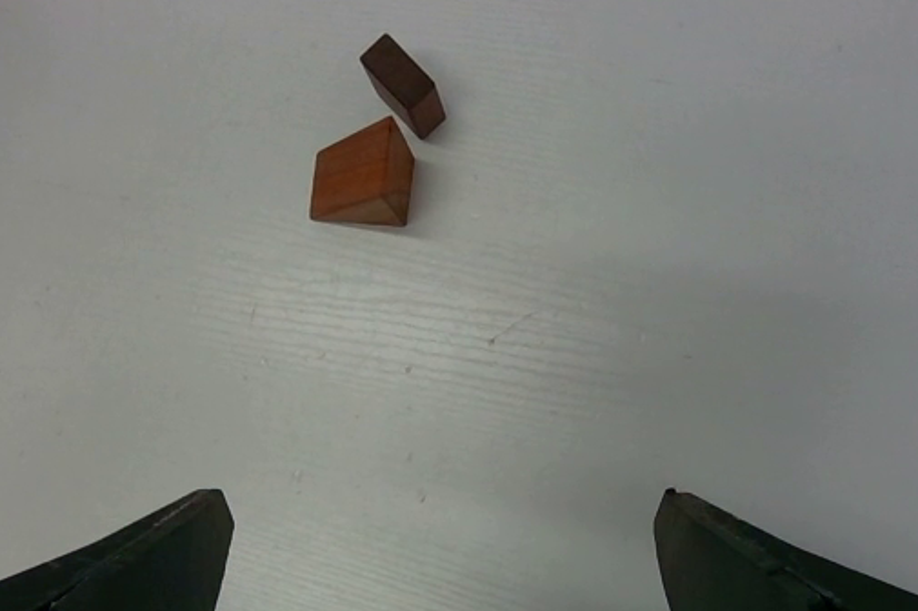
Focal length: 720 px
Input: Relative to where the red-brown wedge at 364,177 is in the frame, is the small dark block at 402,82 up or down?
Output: Up
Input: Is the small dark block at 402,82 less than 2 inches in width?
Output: Yes
